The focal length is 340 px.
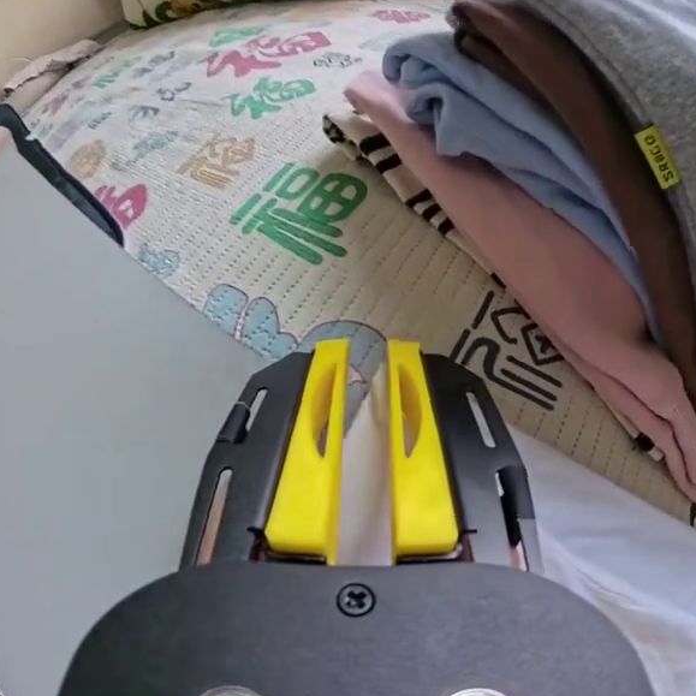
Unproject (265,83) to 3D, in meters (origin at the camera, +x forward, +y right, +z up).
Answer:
(0.354, -0.115, 0.345)

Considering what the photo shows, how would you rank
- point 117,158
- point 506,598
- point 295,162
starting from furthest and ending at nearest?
1. point 117,158
2. point 295,162
3. point 506,598

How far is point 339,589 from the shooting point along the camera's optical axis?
48mm

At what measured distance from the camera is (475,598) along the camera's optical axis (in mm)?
45

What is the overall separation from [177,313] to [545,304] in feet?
0.77

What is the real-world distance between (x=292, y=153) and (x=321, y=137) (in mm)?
34

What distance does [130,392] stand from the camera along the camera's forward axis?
19.6 centimetres

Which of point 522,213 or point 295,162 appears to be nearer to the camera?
point 522,213

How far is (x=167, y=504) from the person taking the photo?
16.7 cm

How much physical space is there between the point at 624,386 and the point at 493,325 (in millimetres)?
90

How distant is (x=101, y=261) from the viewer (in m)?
0.25

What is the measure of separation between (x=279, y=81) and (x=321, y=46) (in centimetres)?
14.6

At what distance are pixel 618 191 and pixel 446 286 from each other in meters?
0.12

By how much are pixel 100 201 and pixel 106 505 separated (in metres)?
0.32

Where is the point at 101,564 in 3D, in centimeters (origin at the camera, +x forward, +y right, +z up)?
(15.2, -15.4, -13.5)

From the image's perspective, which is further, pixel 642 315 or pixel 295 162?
pixel 295 162

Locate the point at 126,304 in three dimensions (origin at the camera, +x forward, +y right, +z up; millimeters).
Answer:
(223, -168, 31)

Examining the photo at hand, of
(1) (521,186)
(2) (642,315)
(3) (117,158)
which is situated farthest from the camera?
(3) (117,158)

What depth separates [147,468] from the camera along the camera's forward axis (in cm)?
17.6

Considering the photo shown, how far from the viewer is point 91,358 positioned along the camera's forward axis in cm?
20.8

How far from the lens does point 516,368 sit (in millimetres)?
190

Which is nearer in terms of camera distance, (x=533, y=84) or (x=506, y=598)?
(x=506, y=598)

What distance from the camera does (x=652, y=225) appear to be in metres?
0.12
